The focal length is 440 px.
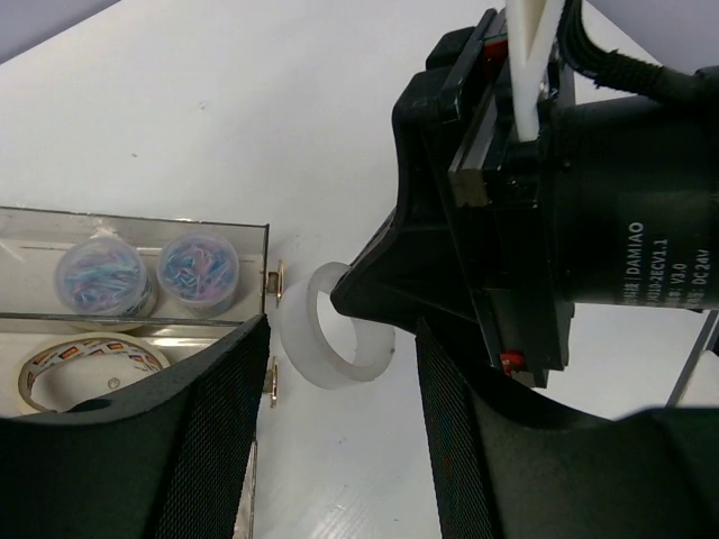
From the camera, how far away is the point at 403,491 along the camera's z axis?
366 millimetres

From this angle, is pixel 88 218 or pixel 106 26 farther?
pixel 106 26

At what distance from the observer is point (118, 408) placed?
0.073 metres

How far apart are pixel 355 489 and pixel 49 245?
0.323 metres

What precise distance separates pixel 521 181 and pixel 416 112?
0.096 feet

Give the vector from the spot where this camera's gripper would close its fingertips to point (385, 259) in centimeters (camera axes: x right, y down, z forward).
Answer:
(1.6, -2.2, 0.7)

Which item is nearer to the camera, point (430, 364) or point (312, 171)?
point (430, 364)

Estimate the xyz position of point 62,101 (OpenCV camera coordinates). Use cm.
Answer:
(-27.1, -15.7, 39.8)

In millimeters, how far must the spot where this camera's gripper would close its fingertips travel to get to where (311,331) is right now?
23

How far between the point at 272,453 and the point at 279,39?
417 mm

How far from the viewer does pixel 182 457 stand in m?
0.080

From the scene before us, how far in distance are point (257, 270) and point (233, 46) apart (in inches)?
9.86

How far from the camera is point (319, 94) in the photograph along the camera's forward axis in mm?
465

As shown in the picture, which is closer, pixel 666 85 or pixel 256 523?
pixel 666 85

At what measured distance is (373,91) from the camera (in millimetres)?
482

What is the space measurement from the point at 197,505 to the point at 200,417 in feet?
0.058

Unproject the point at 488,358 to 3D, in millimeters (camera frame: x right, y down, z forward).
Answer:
(45, 30, 153)

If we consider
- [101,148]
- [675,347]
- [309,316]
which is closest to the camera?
[309,316]

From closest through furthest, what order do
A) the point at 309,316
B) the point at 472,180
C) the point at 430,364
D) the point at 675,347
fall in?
1. the point at 472,180
2. the point at 430,364
3. the point at 309,316
4. the point at 675,347

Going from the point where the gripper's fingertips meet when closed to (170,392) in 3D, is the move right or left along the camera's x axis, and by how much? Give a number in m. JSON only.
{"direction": "left", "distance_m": 0.030}

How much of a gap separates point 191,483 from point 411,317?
0.108 meters

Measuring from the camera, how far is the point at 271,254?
40.1cm

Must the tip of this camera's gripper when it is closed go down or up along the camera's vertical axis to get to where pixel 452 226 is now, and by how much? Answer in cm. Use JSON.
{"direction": "up", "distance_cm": 3.0}

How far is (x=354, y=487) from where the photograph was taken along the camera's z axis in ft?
1.175

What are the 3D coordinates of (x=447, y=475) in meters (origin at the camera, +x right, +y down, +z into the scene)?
(0.019, 0.044, 0.095)

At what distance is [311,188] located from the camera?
430 mm

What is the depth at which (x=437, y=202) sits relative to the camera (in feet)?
0.397
